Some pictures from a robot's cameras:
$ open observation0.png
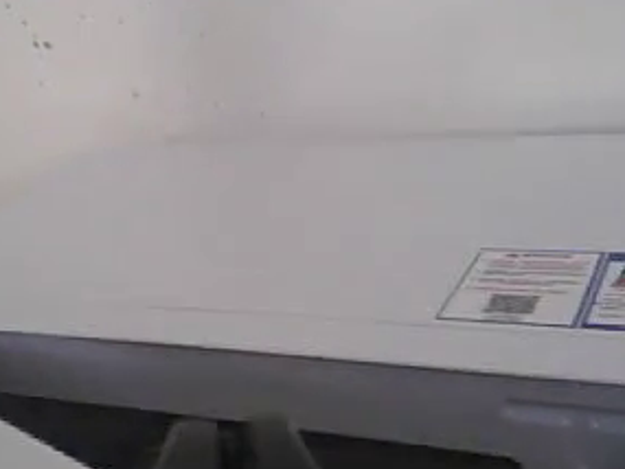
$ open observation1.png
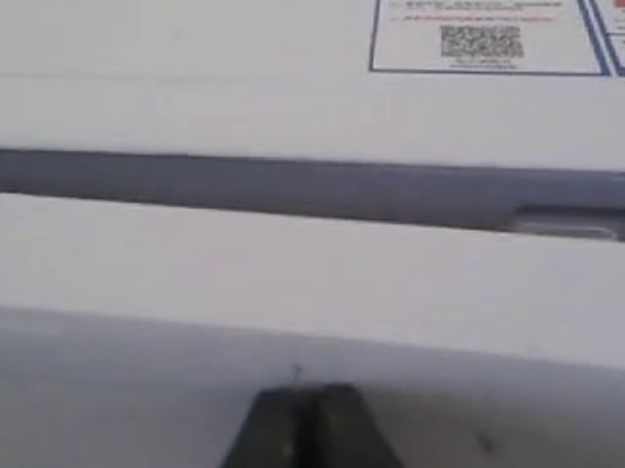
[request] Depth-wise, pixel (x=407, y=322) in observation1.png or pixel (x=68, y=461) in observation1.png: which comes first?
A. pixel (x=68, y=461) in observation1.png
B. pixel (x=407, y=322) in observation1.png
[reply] B
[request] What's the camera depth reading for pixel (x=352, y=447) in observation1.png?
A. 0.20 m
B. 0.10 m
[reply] B
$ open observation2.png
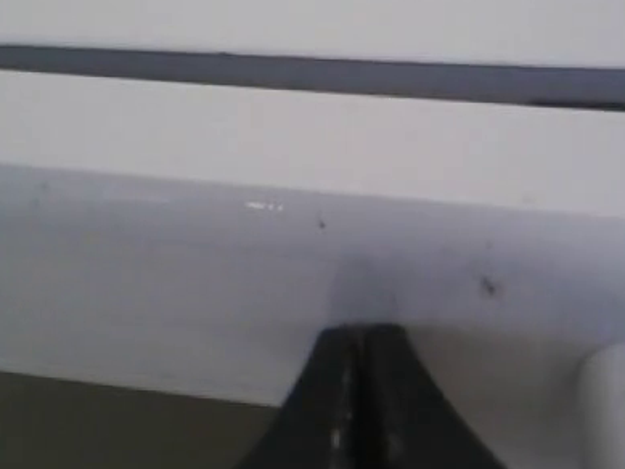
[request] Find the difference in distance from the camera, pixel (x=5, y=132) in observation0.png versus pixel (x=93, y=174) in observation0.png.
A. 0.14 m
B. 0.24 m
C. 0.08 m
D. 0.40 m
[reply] A
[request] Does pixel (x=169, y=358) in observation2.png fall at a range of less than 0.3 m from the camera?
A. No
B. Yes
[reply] B
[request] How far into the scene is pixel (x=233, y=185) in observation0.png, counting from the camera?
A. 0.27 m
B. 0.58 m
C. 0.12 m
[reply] B
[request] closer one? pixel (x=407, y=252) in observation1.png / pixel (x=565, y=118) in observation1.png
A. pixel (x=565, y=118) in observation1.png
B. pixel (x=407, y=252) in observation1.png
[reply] B
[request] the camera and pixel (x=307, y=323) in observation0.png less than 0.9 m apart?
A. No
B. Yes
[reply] B
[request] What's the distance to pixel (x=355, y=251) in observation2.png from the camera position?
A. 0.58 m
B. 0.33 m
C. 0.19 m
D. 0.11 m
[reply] D
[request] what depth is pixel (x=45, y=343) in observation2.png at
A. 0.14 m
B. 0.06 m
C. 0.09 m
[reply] A
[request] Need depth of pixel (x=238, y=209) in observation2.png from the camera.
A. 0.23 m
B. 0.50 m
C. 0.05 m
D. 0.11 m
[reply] D
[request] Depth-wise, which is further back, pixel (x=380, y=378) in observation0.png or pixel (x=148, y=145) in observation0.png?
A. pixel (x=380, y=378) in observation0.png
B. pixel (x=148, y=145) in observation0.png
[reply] B
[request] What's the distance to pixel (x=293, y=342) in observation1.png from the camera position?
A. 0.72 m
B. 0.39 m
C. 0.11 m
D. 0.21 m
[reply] C
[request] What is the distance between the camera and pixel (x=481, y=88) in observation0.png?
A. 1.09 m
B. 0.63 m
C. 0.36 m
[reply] B
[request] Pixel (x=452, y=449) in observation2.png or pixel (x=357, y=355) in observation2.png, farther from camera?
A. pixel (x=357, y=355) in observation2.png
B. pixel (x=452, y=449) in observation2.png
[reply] A
